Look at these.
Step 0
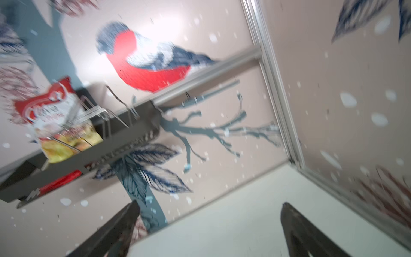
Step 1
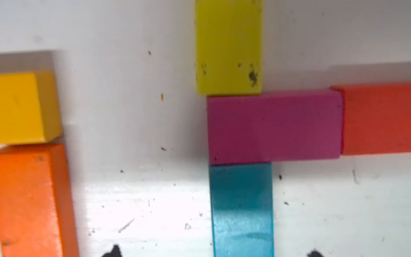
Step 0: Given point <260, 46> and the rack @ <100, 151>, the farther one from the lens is point <260, 46>.
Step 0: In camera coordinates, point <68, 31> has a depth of 408 millimeters.
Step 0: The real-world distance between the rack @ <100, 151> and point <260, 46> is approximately 513 millimeters.
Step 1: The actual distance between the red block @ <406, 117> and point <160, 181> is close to 118 millimeters.
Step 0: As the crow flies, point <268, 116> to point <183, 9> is 437 millimeters.
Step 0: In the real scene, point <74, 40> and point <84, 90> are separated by 128 millimeters, point to point.
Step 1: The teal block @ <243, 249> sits 134 millimeters from the camera.
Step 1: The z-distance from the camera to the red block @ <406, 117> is 121 millimeters.
